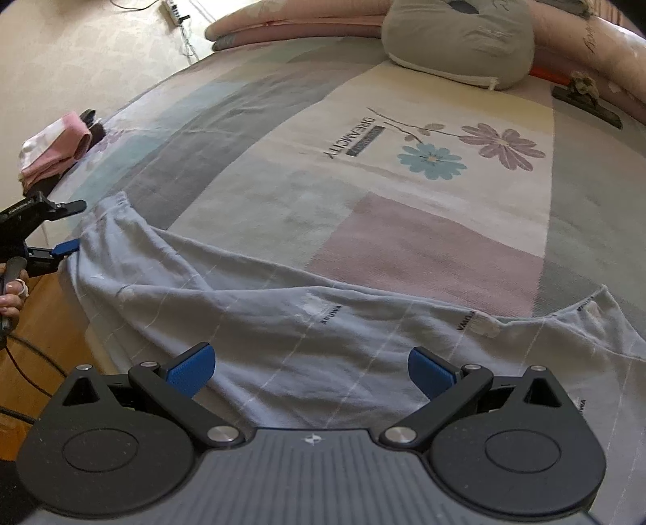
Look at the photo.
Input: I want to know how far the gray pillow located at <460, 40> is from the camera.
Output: Close to 35.4 centimetres.
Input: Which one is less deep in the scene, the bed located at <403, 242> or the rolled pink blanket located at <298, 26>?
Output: The bed, I think.
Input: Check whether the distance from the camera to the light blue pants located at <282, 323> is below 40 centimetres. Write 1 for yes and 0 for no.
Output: 1
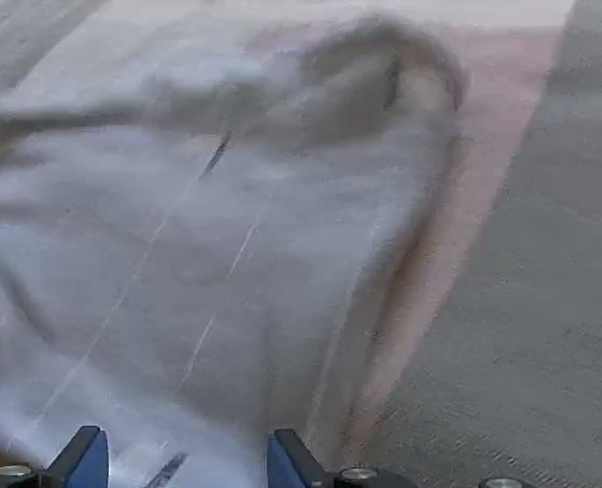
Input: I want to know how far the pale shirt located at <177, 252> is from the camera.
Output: Close to 23.5 centimetres.
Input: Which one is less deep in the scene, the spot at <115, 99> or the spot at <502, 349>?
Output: The spot at <502, 349>, I think.
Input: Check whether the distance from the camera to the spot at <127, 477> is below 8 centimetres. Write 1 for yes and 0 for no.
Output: 0
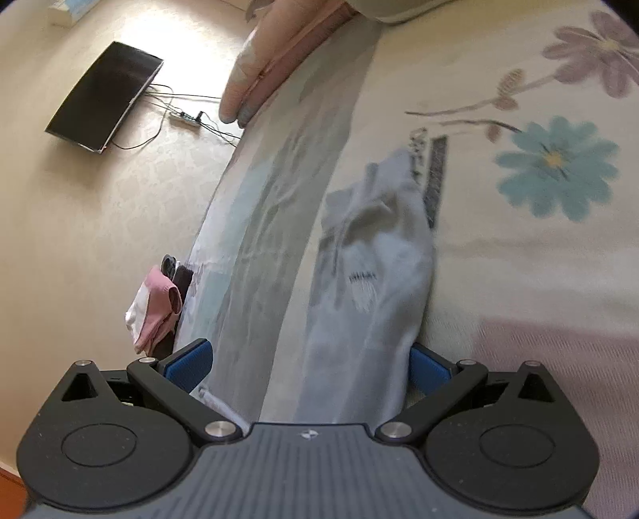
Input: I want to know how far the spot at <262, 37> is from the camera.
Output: Close to 62.1 centimetres.
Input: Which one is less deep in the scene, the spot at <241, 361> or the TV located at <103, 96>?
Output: The spot at <241, 361>, I think.
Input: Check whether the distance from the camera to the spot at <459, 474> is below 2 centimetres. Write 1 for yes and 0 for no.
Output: 0
